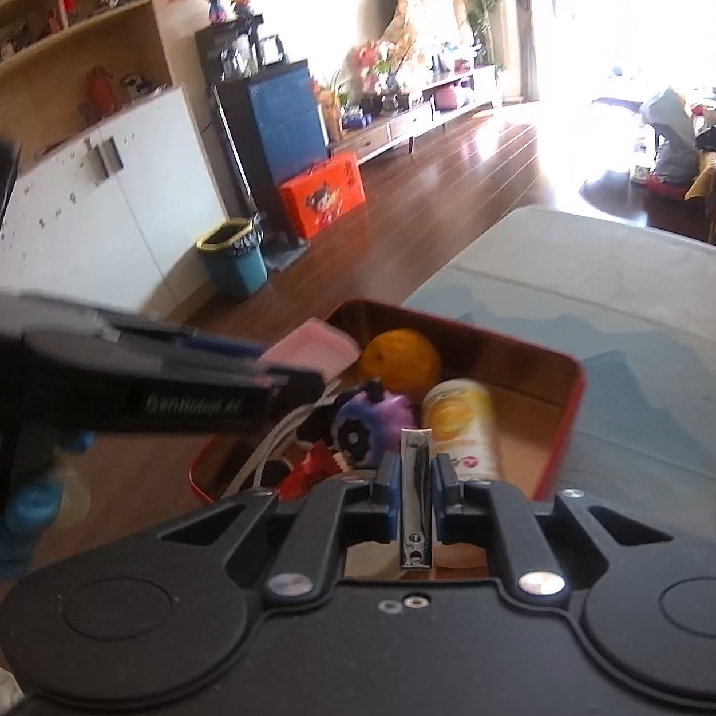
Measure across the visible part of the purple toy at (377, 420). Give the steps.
True size ≈ 4.9 cm
Edge pixels: (342, 452), (405, 396)
Size in the image = sqrt((405 - 342)^2 + (452 - 396)^2) = 84 px
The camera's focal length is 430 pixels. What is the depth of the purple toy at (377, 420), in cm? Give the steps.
Depth = focal length * true size / size in the image = 430 * 4.9 / 84 = 25.1 cm
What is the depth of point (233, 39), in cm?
154.5
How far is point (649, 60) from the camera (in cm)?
304.6
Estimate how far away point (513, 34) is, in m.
3.371
